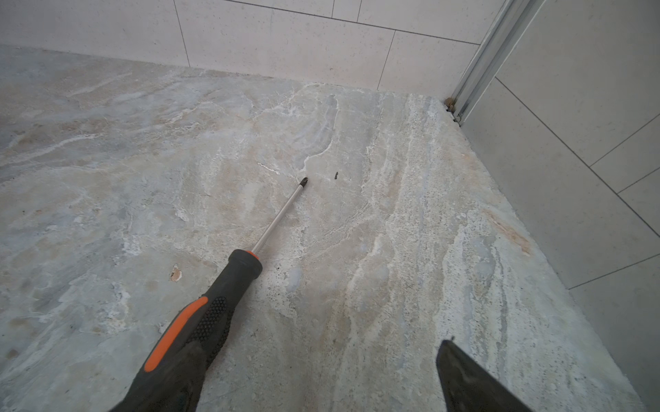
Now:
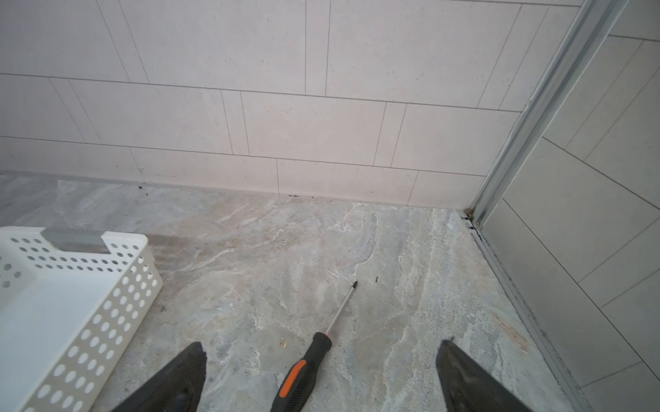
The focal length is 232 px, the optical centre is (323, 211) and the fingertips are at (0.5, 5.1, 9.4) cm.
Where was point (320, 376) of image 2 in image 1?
[241, 318]
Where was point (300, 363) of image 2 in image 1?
[195, 304]
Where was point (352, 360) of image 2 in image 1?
[297, 288]
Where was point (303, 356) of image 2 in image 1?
[206, 292]
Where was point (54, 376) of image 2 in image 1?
out of view
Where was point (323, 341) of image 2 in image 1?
[244, 265]
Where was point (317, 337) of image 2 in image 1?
[233, 259]
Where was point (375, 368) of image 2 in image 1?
[333, 296]
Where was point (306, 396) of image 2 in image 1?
[208, 355]
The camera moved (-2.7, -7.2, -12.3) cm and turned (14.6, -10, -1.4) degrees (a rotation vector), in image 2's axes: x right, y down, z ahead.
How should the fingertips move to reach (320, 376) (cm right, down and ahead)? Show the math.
Match in image 1: (241, 318)
Lens distortion: small
With the camera's turn undone = (241, 318) rotated by (-14.6, 10, 1.4) degrees = (271, 391)
Disparity in x = 271 - 320 = -49 px
Pixels from centre = 271 - 323 = -52 px
Depth = (focal length * move right - pixels from centre * move ahead) / disparity = (232 * (-2.7) - (-52) * (-12.3)) / (-49) = (-626.4 - 639.6) / (-49) = -1266 / (-49) = 25.8 cm
Right of the camera: about -0.4 cm
Down from the camera: about 17.1 cm
Offset = (right, down, depth) - fingertips = (-0.4, 17.1, 25.8) - (0.5, 5.1, 9.4) = (-0.9, 12.0, 16.4) cm
Would the fingertips close on that exact spot? no
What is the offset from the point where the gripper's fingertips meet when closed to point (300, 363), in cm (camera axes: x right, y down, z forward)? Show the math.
Match in image 1: (195, 304)
Lens distortion: small
With the camera's turn undone = (195, 304) rotated by (-14.6, 10, 1.4) degrees = (227, 367)
Disparity in x = 227 - 300 = -73 px
Pixels from centre = 227 - 323 = -96 px
Depth = (focal length * move right - pixels from centre * move ahead) / disparity = (232 * (-2.7) - (-96) * (-12.3)) / (-73) = (-626.4 - 1180.8) / (-73) = -1807.2 / (-73) = 24.8 cm
Right of the camera: about -2.5 cm
Down from the camera: about 15.2 cm
Offset = (right, down, depth) - fingertips = (-2.5, 15.2, 24.8) - (0.5, 5.1, 9.4) = (-3.0, 10.1, 15.4) cm
Would the fingertips close on that exact spot? no
